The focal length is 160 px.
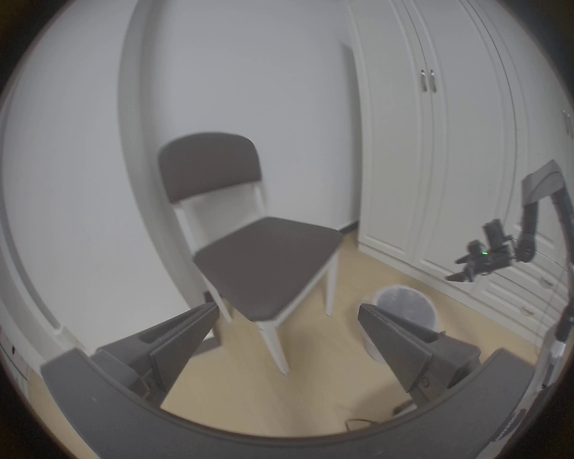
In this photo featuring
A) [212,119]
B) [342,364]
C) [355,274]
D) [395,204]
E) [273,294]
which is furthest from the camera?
[355,274]

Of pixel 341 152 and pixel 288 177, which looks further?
pixel 341 152

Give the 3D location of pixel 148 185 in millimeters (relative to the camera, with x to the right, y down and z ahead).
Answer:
(-478, -153, 410)

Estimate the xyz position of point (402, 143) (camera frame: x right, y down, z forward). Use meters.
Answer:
(0.582, -0.436, 0.601)

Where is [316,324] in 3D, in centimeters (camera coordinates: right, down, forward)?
(13.6, 43.6, 63.5)

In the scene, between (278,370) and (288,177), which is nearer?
(278,370)

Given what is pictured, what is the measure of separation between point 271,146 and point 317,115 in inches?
15.17

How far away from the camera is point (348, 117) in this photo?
93.5 centimetres

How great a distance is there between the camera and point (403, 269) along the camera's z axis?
82.3 centimetres

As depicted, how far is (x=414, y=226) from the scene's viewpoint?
69.2 cm

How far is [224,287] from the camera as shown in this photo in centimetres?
31.8

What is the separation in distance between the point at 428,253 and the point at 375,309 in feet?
3.05

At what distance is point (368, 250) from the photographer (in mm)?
1039

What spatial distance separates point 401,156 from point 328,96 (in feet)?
1.98

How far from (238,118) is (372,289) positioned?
3.623 ft

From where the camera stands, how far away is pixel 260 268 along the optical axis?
0.36 meters

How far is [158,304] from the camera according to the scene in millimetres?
377

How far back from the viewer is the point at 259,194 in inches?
26.70

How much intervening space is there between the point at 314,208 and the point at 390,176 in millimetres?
509

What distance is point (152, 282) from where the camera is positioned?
0.35m

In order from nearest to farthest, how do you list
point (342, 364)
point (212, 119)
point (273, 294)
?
point (273, 294)
point (342, 364)
point (212, 119)

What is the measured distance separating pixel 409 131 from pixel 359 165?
620 mm

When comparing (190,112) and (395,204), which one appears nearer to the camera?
(190,112)
